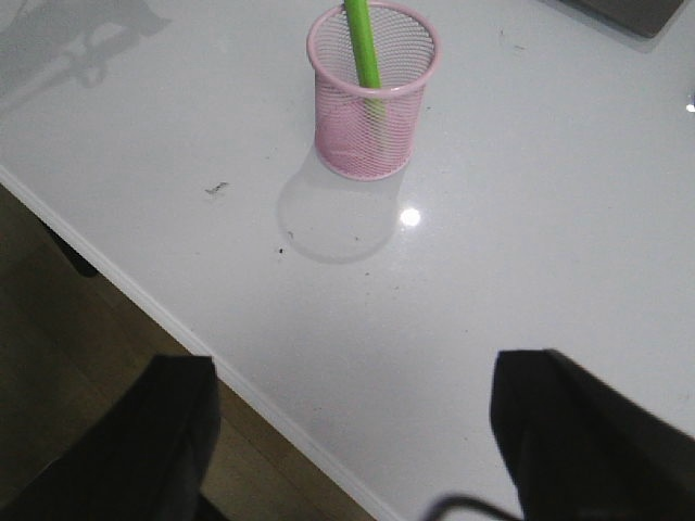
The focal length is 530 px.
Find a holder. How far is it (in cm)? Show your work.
Pixel: (374, 93)
Endpoints: (315, 90), (424, 90)
Span in the image = 424 - 315 = 109 px
True span ≈ 7.2 cm
Depth = focal length * true span / span in the image = 530 * 7.2 / 109 = 35.0 cm
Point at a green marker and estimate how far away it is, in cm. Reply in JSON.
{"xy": [362, 42], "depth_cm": 37.3}
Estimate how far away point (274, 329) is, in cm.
36.4
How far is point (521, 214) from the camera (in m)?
0.414
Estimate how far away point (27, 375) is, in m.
1.167
